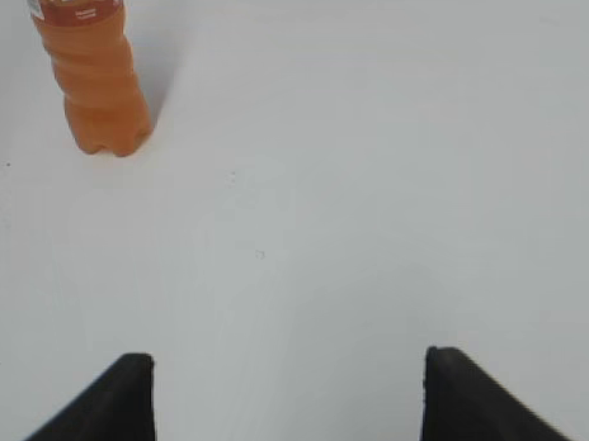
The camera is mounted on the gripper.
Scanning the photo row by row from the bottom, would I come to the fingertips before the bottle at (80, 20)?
yes
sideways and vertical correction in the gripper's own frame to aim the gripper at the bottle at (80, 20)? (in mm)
128 mm left, 51 mm up
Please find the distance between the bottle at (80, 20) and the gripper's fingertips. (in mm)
approx. 358 mm
